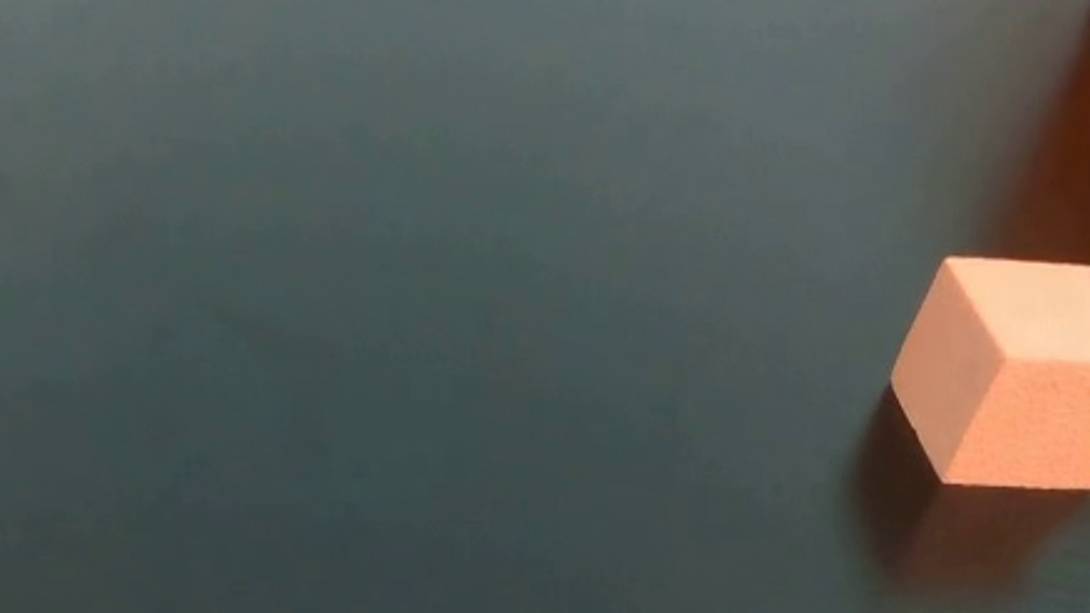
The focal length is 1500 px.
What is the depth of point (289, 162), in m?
0.402
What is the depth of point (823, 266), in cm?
39.7
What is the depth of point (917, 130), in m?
0.462
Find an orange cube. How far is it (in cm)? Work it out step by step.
Location: (1016, 368)
Edges: (1018, 488), (1034, 260)
Size in pixels = √((1034 - 1018)² + (488 - 260)²) = 229 px
Physical size ≈ 5.2 cm
Depth = focal length × physical size / size in pixels = 1500 × 5.2 / 229 = 34.1 cm
